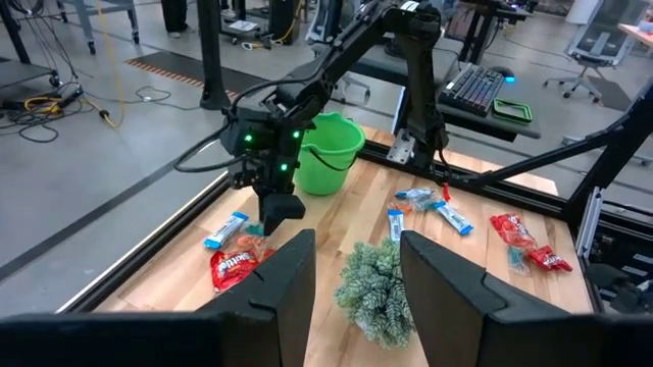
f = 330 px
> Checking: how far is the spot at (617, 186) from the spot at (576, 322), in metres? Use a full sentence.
The distance from the spot at (617, 186) to the spot at (576, 322) is 3.44 meters.
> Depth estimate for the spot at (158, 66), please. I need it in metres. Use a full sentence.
The z-distance from the camera to the spot at (158, 66) is 3.32 meters.
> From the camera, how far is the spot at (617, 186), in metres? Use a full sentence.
Looking through the camera, the spot at (617, 186) is about 2.62 meters away.
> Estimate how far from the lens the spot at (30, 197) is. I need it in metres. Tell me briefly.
The camera depth at the spot at (30, 197) is 1.78 meters.
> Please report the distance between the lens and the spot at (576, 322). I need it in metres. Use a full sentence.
Along the camera's viewing axis, the spot at (576, 322) is 0.04 meters out.
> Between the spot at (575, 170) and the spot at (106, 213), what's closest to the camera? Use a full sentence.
For the spot at (575, 170) versus the spot at (106, 213), closer to the camera is the spot at (106, 213).
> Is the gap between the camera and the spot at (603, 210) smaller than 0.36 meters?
no
